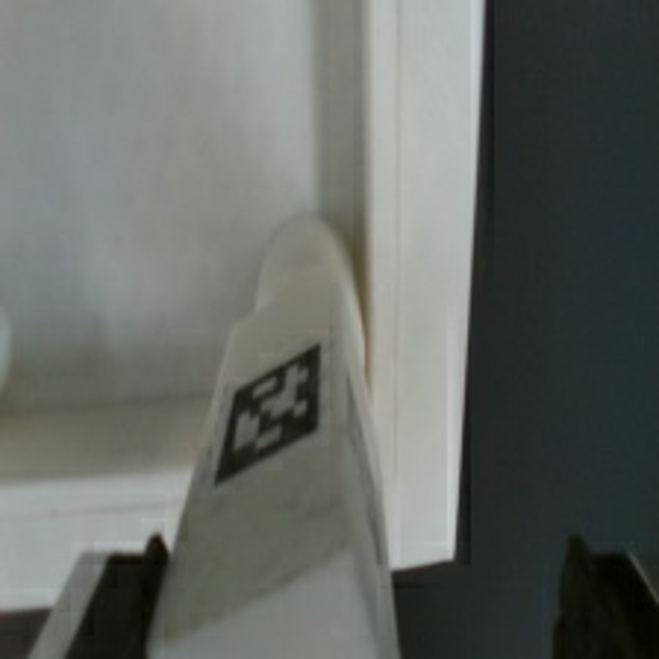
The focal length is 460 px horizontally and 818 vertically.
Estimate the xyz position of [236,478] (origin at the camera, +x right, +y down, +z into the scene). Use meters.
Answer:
(-0.018, 0.016, 0.086)

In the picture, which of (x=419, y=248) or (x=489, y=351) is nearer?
(x=419, y=248)

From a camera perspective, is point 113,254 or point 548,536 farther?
point 548,536

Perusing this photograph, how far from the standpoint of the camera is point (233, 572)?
72 millimetres

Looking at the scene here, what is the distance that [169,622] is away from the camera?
7.2cm

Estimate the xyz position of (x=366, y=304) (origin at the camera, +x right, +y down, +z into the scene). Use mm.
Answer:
(10, -3, 140)

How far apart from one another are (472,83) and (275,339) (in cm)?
6.2

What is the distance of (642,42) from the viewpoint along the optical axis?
5.82 inches

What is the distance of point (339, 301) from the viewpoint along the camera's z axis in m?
0.116

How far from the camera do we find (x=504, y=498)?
0.187 metres

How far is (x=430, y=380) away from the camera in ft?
0.459

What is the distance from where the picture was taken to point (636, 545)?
19.7 cm

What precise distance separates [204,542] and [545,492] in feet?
0.505

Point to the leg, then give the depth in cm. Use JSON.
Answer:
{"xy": [289, 442], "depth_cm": 8.6}

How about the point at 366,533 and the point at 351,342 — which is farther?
the point at 351,342

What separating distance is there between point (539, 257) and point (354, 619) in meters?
0.124

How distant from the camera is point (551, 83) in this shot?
0.489 feet
